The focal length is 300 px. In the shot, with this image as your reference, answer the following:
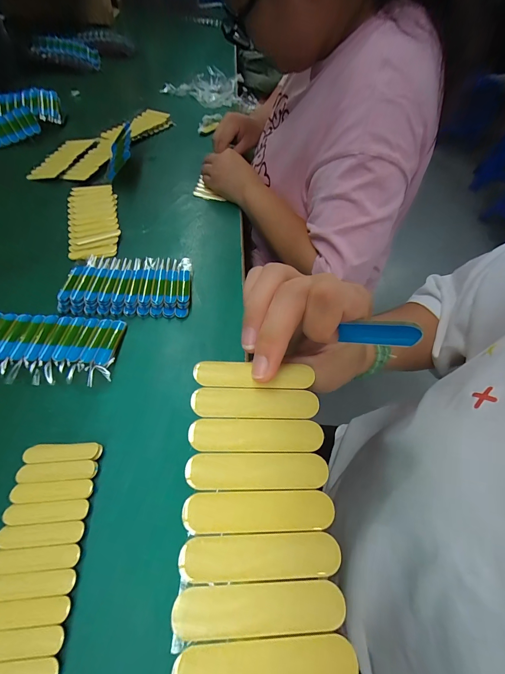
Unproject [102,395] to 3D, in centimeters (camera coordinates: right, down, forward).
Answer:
(-15.3, 6.0, 29.8)

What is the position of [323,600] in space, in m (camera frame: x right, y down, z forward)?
(0.027, 0.099, 0.112)

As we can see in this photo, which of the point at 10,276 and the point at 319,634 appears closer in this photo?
the point at 319,634

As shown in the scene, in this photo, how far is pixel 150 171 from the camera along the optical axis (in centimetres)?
56.1

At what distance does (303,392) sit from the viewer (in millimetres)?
154

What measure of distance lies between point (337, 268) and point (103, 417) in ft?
1.087

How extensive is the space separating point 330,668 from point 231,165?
0.545m

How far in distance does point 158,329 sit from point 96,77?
0.917 metres

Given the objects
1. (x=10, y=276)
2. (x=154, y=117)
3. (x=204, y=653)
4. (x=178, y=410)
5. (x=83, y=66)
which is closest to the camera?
(x=204, y=653)

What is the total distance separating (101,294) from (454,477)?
1.233 feet

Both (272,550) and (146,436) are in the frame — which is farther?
(146,436)

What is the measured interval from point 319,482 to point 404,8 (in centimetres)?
48.0

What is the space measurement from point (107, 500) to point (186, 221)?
0.403 m

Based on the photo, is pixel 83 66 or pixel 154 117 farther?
pixel 83 66

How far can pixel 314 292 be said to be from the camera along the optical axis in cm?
14.5

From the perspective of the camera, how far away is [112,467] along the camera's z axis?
26.4cm

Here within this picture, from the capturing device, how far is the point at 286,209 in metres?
0.445

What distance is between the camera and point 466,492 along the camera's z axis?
168 mm

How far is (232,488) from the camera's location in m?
0.127

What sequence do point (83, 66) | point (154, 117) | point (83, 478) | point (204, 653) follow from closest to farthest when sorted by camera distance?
1. point (204, 653)
2. point (83, 478)
3. point (154, 117)
4. point (83, 66)

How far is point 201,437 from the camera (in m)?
0.135

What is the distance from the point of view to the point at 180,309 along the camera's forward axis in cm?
36.7

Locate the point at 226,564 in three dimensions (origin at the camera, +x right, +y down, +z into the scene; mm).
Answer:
(-10, 87, 114)
